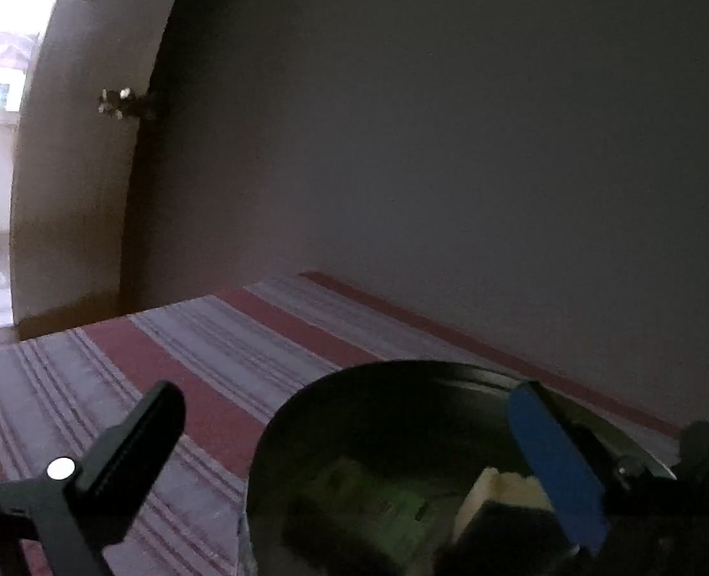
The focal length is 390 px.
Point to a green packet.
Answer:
(376,501)

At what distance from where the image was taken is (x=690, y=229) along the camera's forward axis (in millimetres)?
417

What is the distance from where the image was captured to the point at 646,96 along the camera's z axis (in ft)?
1.347

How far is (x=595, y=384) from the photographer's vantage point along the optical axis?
52.6cm

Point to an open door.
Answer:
[90, 144]

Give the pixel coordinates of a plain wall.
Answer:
[484, 92]

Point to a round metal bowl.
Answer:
(294,424)

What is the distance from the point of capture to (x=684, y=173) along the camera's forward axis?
1.335ft
